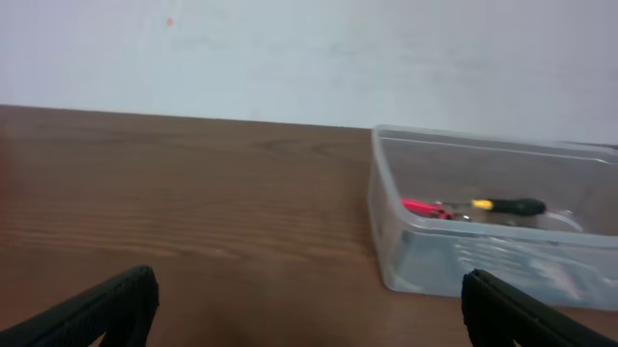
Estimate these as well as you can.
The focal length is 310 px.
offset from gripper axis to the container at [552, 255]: Right 19.5 cm, then down 9.7 cm
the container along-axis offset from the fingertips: 12.5 cm
